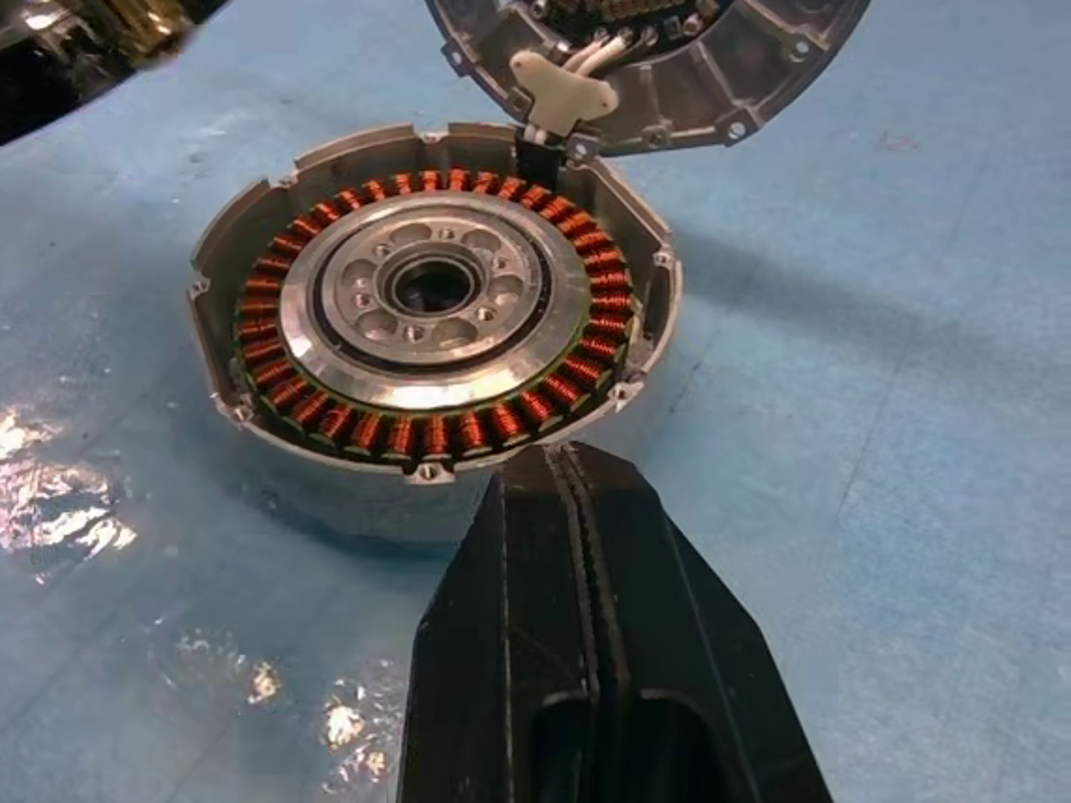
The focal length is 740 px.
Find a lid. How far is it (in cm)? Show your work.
Location: (621, 42)
Opposite edges: (445, 46), (839, 46)
Apparent span = 839 − 445 = 394 px
Real span ≈ 8.1 cm
Depth = focal length × real span / apparent span = 740 × 8.1 / 394 = 15.2 cm
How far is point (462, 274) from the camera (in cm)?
15.3
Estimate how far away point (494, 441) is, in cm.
13.1
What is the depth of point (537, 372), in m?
0.136
